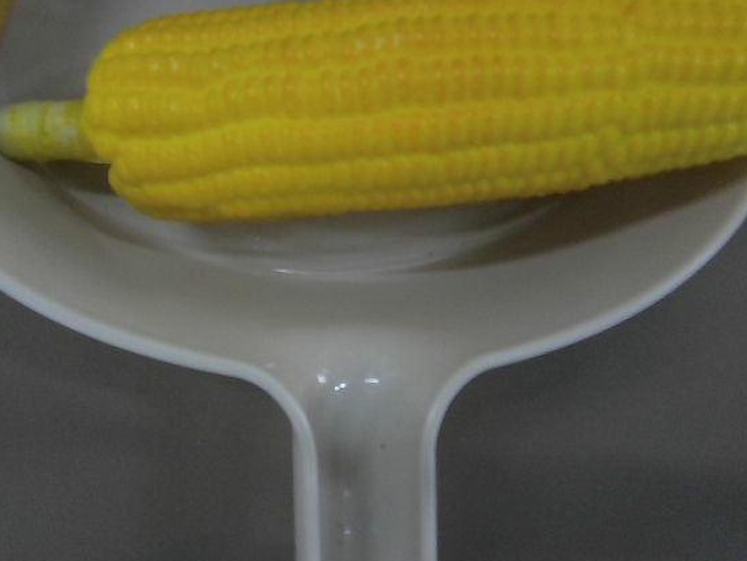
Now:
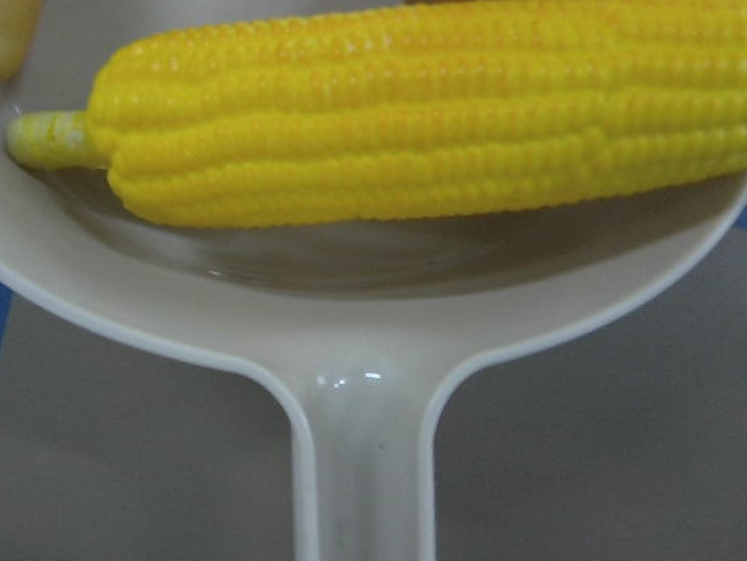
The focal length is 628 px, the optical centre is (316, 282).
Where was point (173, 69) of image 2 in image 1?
moved
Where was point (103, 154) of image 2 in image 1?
moved
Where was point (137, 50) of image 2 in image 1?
moved
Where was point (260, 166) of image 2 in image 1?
moved
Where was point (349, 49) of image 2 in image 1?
moved
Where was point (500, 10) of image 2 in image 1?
moved
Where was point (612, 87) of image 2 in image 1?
moved
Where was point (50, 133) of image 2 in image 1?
moved
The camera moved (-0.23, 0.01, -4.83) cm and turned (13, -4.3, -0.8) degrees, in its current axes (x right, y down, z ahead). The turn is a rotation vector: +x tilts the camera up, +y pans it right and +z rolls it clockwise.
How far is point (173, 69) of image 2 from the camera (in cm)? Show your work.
In image 1: it moved, so can't triangulate
Depth by eye ≈ 13.3 cm
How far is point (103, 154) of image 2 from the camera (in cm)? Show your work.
In image 1: it moved, so can't triangulate
Depth by eye ≈ 14.3 cm
